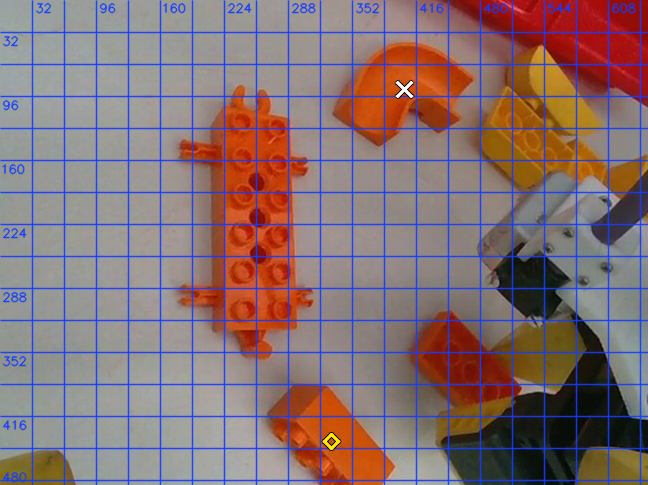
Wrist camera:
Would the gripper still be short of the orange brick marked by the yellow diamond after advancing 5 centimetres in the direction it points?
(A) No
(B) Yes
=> B
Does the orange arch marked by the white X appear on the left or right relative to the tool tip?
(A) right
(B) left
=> A
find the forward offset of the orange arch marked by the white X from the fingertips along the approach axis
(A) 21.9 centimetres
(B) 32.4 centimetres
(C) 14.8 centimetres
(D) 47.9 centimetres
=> A
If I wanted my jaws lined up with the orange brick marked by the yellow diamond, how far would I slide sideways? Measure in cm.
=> Right: 0.4 centimetres
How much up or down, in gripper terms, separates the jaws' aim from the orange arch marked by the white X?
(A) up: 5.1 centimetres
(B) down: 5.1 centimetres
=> A
